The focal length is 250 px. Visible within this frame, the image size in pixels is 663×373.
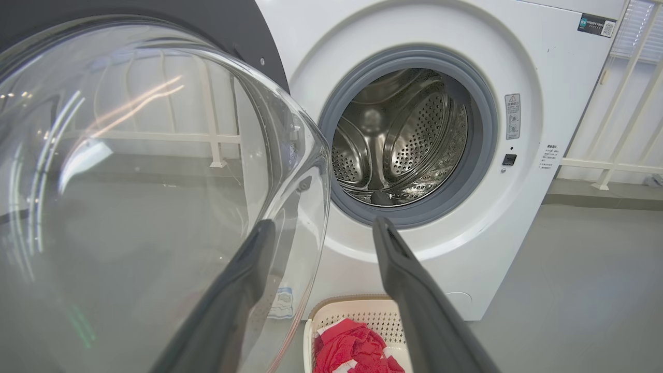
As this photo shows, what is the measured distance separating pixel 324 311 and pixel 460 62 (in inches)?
20.92

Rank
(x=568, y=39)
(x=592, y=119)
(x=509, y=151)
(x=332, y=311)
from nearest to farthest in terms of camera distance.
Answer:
(x=568, y=39)
(x=509, y=151)
(x=332, y=311)
(x=592, y=119)

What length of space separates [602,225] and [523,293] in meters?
0.733

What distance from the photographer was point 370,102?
2.361 feet

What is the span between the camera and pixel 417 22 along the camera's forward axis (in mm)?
361

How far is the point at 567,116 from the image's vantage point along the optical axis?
1.380 ft

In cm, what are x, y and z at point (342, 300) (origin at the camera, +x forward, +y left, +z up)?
(57.1, -3.0, -26.5)

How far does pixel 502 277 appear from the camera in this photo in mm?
581

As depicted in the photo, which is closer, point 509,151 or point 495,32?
point 495,32

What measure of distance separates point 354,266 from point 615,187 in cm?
159.5

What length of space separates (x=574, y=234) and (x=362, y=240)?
1075 mm

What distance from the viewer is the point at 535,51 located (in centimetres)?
37.5

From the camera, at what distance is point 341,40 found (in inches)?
14.47

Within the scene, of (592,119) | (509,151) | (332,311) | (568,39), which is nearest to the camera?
(568,39)

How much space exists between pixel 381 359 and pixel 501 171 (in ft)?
1.421

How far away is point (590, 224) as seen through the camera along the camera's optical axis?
110.6 centimetres

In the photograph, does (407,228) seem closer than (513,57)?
No

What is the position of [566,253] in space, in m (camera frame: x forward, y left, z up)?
(0.934, -0.886, -0.272)

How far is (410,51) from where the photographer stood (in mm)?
377

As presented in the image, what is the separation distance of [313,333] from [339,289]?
0.109 m

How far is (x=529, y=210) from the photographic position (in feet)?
1.644

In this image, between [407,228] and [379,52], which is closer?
[379,52]

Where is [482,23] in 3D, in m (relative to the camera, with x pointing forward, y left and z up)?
(0.364, -0.221, 0.226)
